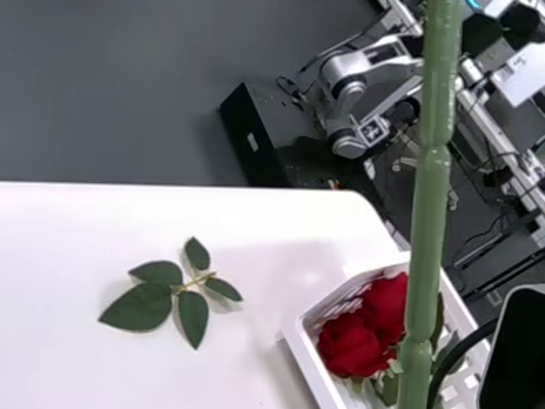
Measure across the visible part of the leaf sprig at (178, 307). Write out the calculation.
Physical size ≈ 9.2 cm
Edges: (134, 267), (204, 332)
Size in pixels = √((204 - 134)² + (332 - 267)²) = 96 px
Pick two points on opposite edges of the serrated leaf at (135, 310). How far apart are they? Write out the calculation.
Physical size ≈ 3.9 cm
Edges: (135, 287), (135, 331)
Size in pixels = 331 - 287 = 44 px
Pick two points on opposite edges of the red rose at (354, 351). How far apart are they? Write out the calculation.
Physical size ≈ 8.0 cm
Edges: (329, 320), (372, 374)
Size in pixels = √((372 - 329)² + (374 - 320)²) = 69 px
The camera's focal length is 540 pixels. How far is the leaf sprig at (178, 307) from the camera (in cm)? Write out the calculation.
Depth = focal length · physical size / size in pixels = 540 · 9.2 / 96 = 51.8 cm
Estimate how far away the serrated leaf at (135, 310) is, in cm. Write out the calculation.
Depth = focal length · physical size / size in pixels = 540 · 3.9 / 44 = 47.9 cm
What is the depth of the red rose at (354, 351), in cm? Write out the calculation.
Depth = focal length · physical size / size in pixels = 540 · 8.0 / 69 = 62.6 cm
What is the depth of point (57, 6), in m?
2.05
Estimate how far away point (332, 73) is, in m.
2.02
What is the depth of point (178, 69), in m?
2.38
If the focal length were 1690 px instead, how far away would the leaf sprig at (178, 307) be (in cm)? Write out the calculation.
Depth = focal length · physical size / size in pixels = 1690 · 9.2 / 96 = 162.0 cm
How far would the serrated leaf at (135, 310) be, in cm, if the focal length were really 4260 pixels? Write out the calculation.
Depth = focal length · physical size / size in pixels = 4260 · 3.9 / 44 = 377.6 cm
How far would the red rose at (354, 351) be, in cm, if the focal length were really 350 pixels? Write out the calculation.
Depth = focal length · physical size / size in pixels = 350 · 8.0 / 69 = 40.6 cm
